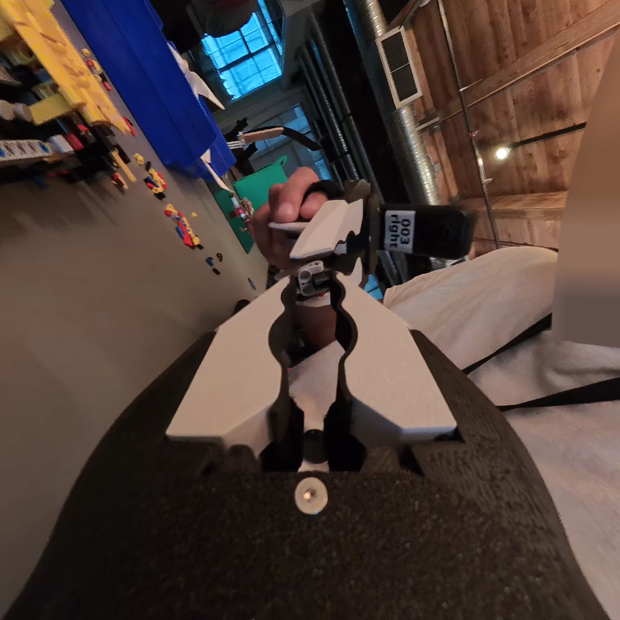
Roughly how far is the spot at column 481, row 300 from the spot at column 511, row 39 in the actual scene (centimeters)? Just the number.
360.0
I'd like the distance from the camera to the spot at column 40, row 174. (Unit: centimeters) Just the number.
18.0
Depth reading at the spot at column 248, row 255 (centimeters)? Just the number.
79.4
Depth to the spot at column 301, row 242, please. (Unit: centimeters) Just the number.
14.9
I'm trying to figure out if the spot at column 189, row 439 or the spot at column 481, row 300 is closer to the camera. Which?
spot at column 189, row 439
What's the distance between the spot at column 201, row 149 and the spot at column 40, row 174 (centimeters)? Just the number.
32.0
